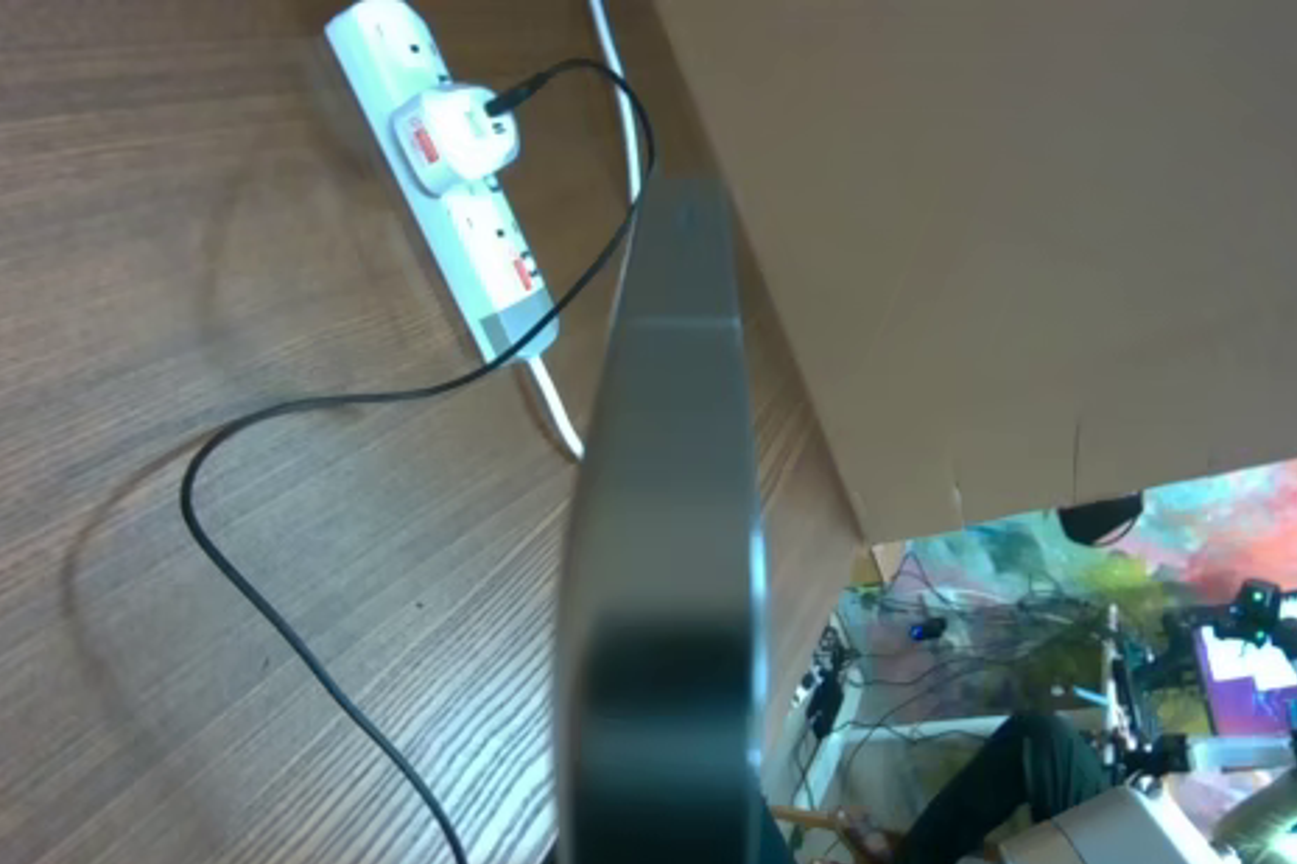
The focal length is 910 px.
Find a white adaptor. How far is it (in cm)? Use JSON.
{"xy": [451, 144], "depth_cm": 46.7}
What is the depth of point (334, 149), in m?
0.469
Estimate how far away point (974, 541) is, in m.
2.397
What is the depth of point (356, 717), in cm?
41.5
